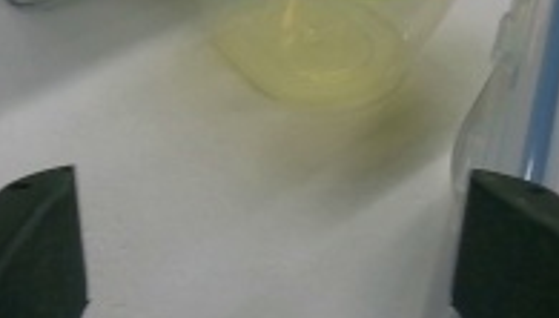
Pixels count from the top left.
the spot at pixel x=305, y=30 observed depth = 0.244 m
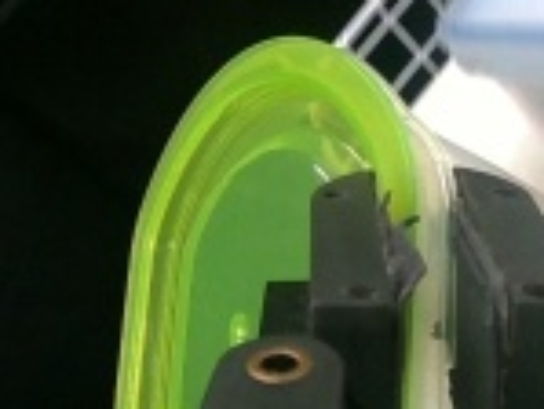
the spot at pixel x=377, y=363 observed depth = 0.080 m
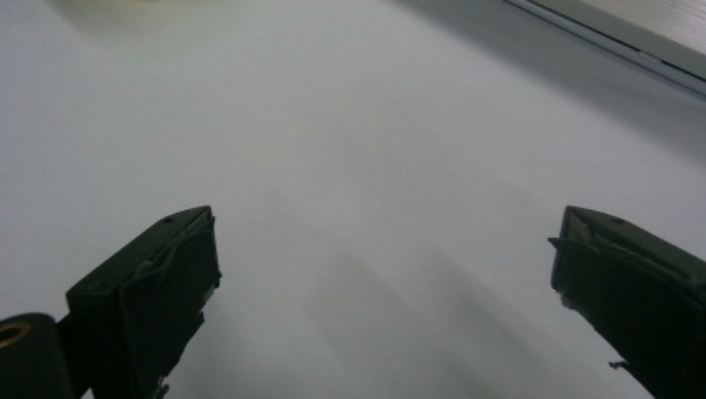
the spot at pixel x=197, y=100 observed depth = 0.175 m
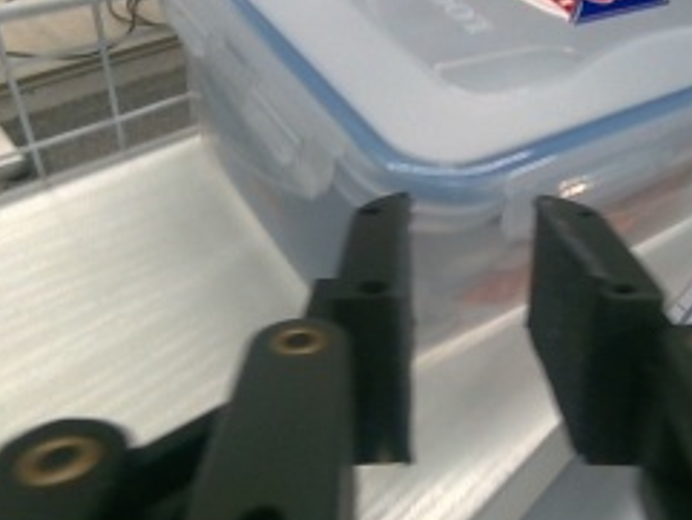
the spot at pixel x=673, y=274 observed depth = 0.195 m
